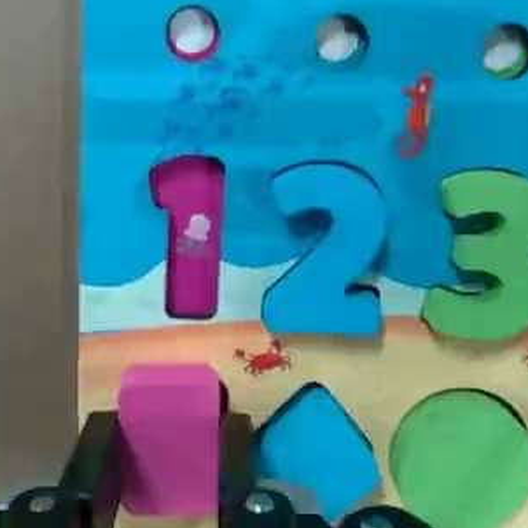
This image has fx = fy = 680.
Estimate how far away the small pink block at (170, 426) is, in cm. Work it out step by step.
Real size ≈ 3.3 cm
Opposite edges: (170, 366), (170, 514)
Apparent size = 514 − 366 = 148 px
Distance from the camera = focal length × real size / apparent size = 680 × 3.3 / 148 = 15.2 cm
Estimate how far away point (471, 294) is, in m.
0.166
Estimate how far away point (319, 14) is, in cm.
15.9
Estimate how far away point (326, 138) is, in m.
0.164
